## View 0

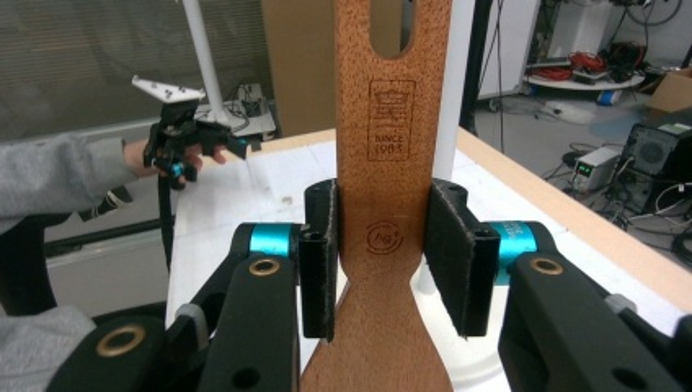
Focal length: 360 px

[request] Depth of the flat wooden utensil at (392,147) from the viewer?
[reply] 3.6 inches
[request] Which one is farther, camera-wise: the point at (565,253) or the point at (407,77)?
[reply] the point at (565,253)
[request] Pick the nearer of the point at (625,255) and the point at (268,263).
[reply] the point at (268,263)
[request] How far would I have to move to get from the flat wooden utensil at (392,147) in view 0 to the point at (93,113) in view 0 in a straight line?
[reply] 114.6 inches
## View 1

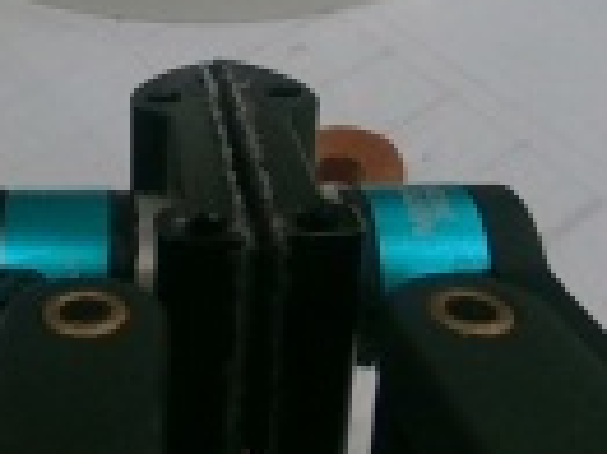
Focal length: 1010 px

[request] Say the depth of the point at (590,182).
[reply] 8.2 inches
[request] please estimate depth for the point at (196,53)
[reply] 9.2 inches
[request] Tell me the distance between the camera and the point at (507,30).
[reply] 9.6 inches
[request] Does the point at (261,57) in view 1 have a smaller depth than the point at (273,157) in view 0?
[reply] yes
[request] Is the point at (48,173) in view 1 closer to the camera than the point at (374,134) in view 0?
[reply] no
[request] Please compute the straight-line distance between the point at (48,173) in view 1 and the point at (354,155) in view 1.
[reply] 2.4 inches
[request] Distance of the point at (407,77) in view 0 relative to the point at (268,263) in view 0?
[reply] 2.1 inches
